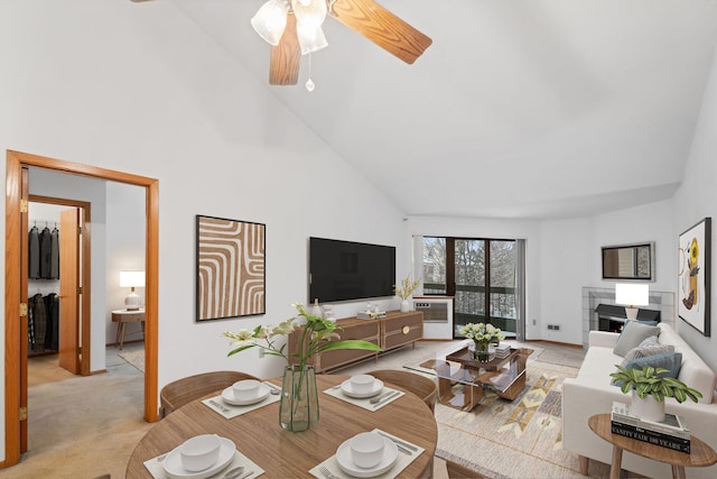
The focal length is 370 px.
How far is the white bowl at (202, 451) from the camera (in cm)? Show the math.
Edges: (179, 451), (220, 451)
Actual size ~ 12.3 cm
Apparent size = 220 - 179 = 41 px
Distance from the camera = focal length * actual size / apparent size = 370 * 12.3 / 41 = 111.0 cm
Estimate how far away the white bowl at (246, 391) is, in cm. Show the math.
Edges: (232, 389), (260, 389)
Actual size ~ 12.5 cm
Apparent size = 260 - 232 = 28 px
Distance from the camera = focal length * actual size / apparent size = 370 * 12.5 / 28 = 165.2 cm
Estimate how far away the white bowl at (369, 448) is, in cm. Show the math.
Edges: (367, 432), (367, 469)
Actual size ~ 11.5 cm
Apparent size = 469 - 432 = 37 px
Distance from the camera = focal length * actual size / apparent size = 370 * 11.5 / 37 = 115.0 cm
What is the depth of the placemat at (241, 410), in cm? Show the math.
Edges: (209, 408), (281, 388)
Actual size ~ 32.0 cm
Apparent size = sqrt((281 - 209)**2 + (408 - 388)**2) = 75 px
Distance from the camera = focal length * actual size / apparent size = 370 * 32.0 / 75 = 157.9 cm
